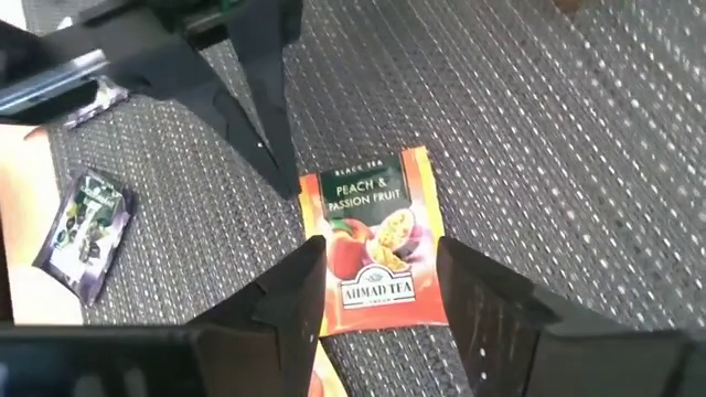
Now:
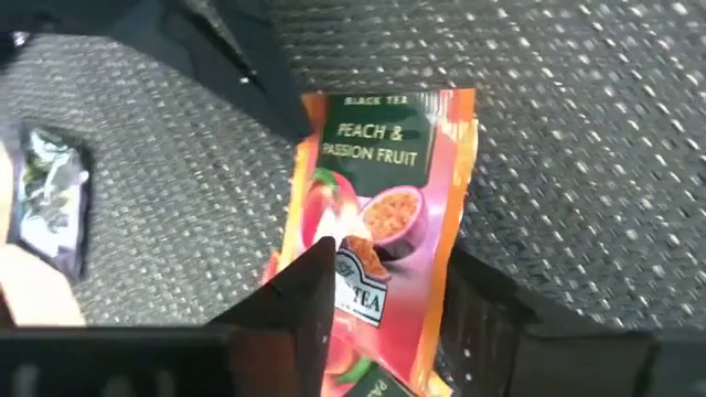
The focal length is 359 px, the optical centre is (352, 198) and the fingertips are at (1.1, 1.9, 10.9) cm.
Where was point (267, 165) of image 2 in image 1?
[278, 226]
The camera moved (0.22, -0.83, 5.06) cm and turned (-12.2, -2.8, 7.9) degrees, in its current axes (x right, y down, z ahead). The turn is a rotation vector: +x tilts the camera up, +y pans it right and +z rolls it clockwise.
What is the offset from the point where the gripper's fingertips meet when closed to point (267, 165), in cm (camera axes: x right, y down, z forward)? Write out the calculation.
Same point in image 1: (278, 226)
Lens distortion: small
Without the rotation = (278, 226) rotated by (12.2, 2.8, -7.9) degrees = (295, 158)
Shift in x = 295 - 267 = 28 px
Pixels from centre = 295 - 352 = -57 px
Depth = (focal length * move right - pixels from centre * move ahead) / shift = (359 * 0.22 - (-57) * 5.06) / 28 = (78.98 - (-288.42)) / 28 = 367.4 / 28 = 13.1 cm
Right of the camera = (x - centre x) * depth / focal length = (267 - 352) * 13.1 / 359 = -3.1 cm
Down from the camera = (y - centre y) * depth / focal length = (165 - 198) * 13.1 / 359 = -1.2 cm
Offset = (right, down, depth) - fingertips = (-3.1, -1.2, 13.1) - (1.1, 1.9, 10.9) = (-4.2, -3.1, 2.2) cm
Is that point where the fingertips would close? no
